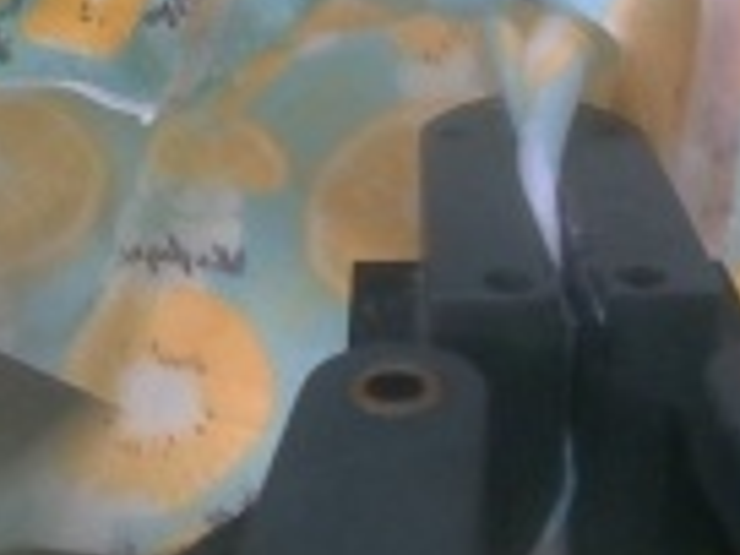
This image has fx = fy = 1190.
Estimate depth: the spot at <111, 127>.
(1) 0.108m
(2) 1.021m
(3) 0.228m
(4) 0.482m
3

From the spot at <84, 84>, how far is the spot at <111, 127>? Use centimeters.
1.1cm

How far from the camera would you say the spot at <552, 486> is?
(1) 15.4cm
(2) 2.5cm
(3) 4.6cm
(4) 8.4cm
4

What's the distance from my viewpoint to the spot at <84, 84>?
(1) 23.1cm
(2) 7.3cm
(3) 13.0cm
1

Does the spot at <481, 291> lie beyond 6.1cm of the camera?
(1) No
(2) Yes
2

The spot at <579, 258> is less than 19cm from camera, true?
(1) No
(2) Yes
2

